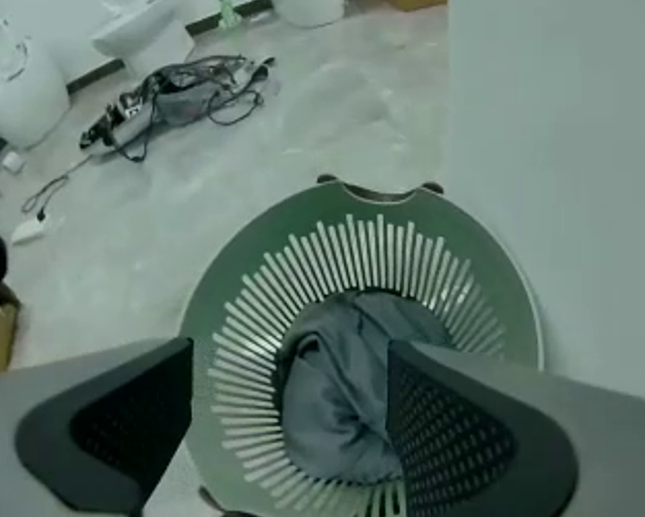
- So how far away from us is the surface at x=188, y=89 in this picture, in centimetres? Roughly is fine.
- 106cm
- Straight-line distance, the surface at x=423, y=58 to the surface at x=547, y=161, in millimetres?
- 1040mm
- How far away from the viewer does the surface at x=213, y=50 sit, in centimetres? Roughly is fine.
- 141cm
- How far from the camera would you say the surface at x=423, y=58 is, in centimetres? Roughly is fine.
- 97cm
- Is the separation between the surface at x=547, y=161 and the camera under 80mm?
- Nope
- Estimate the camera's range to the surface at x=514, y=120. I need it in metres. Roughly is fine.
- 0.20m
